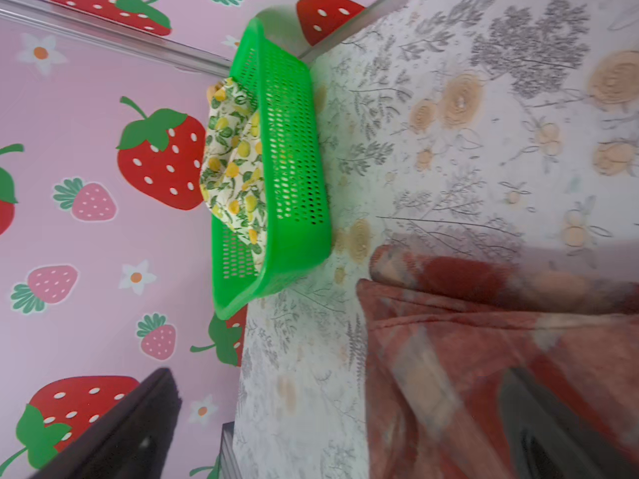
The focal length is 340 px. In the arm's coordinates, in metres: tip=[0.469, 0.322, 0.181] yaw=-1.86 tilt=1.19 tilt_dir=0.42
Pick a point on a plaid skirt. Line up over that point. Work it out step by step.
Plaid skirt: at (564, 372)
Going straight down, the gripper lands at: (555, 357)
Error right in the image ~ 0.003 m
Error up in the image ~ -0.005 m
Image right, in the arm's axes = (cos(yaw), sin(yaw)) = (cos(-1.86), sin(-1.86)) = (-0.285, -0.958)
Image up, in the arm's axes = (-sin(yaw), cos(yaw)) = (0.958, -0.285)
Move = error right * image right + error up * image up = 0.003 * (-0.285, -0.958) + (-0.005) * (0.958, -0.285) = (-0.006, -0.001) m
Goal = tip + move = (0.469, 0.322) + (-0.006, -0.001) = (0.463, 0.321) m
Length of the move = sqrt((-0.006)**2 + (-0.001)**2) = 0.006 m
Lined up before moving (within 0.02 m)? 0.006 < 0.02, so yes
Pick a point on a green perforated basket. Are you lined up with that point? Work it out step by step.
Green perforated basket: at (296, 154)
Going straight down, the gripper lands at: (555, 357)
Error right in the image ~ -0.267 m
Error up in the image ~ 0.198 m
Image right, in the arm's axes = (cos(yaw), sin(yaw)) = (cos(-1.86), sin(-1.86)) = (-0.285, -0.958)
Image up, in the arm's axes = (-sin(yaw), cos(yaw)) = (0.958, -0.285)
Move = error right * image right + error up * image up = -0.267 * (-0.285, -0.958) + 0.198 * (0.958, -0.285) = (0.266, 0.199) m
Goal = tip + move = (0.469, 0.322) + (0.266, 0.199) = (0.735, 0.521) m
Length of the move = sqrt(0.266**2 + 0.199**2) = 0.332 m
Lined up (within 0.02 m)? 0.332 >= 0.02, so no
